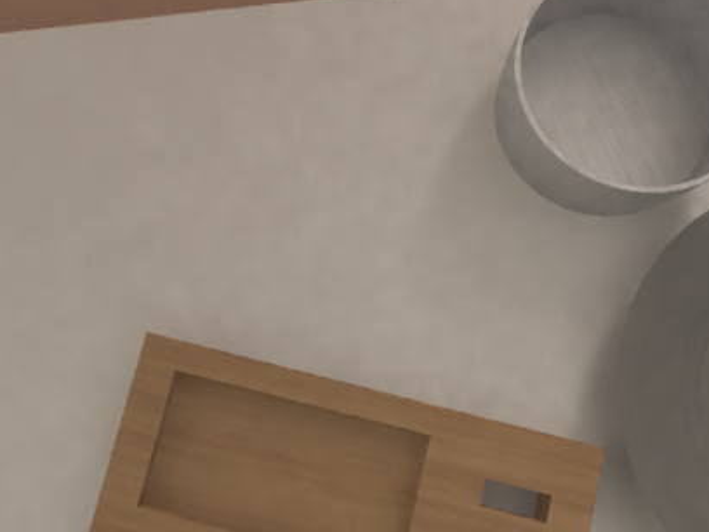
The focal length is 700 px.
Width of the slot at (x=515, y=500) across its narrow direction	9 millimeters
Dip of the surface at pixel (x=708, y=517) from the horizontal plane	16°
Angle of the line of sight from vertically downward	13°
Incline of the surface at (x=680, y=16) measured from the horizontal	86°
